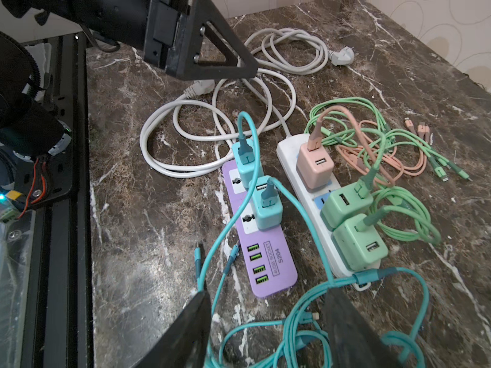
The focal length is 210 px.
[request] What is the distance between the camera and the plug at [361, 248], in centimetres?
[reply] About 18.2 centimetres from the camera.
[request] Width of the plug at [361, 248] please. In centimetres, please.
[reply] Roughly 4.2 centimetres.
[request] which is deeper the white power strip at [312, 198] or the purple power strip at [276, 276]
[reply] That would be the white power strip.
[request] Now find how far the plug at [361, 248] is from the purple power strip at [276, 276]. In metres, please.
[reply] That's roughly 0.087 metres.
